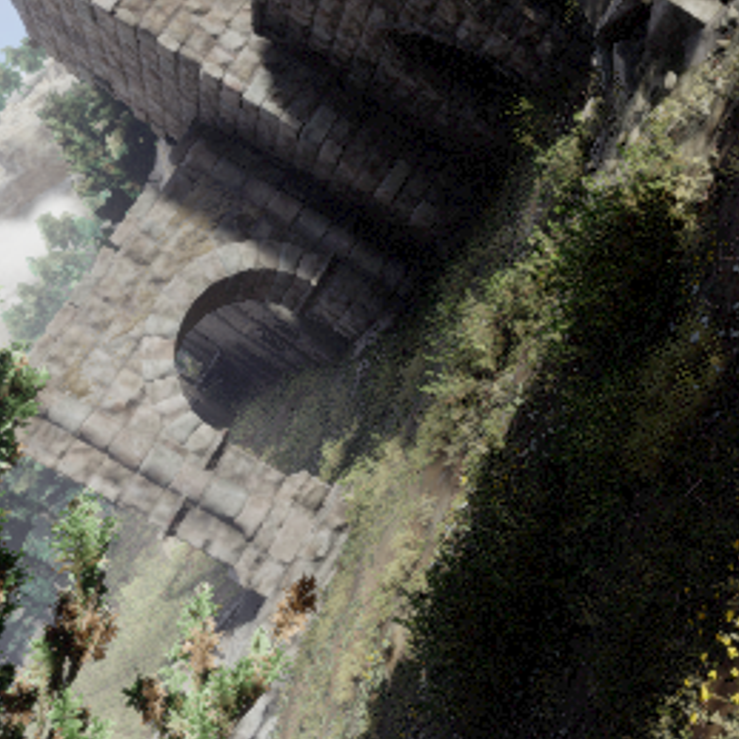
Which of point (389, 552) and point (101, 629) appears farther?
point (389, 552)

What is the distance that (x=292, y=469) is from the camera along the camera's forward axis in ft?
86.3

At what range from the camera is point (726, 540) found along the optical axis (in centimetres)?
446

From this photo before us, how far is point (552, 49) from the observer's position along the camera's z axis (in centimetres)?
1202

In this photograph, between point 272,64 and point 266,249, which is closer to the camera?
point 272,64

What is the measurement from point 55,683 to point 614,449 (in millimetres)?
4049

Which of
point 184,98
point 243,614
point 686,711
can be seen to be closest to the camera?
point 686,711

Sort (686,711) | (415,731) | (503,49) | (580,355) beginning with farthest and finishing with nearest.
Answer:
(503,49)
(415,731)
(580,355)
(686,711)

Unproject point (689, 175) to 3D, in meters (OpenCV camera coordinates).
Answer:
(2.66, -1.61, 7.31)

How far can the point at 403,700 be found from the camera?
384 inches

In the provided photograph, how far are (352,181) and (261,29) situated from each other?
313 centimetres

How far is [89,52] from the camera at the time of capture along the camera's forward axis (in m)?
18.5

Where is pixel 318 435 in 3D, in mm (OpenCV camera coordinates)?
(-1272, 1674, 24252)

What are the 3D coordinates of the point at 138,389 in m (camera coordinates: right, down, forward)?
(-4.31, 0.34, 17.71)

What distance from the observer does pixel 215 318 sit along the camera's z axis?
104ft

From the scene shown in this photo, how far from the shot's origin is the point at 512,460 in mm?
8735

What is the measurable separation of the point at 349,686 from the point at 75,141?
47.7 metres

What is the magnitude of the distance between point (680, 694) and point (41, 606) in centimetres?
5661

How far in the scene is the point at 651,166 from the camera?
7331mm

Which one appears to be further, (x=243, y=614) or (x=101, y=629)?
(x=243, y=614)

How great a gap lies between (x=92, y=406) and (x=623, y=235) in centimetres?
1254

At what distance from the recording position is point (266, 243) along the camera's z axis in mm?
18524

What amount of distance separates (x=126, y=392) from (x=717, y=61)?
13.0 meters
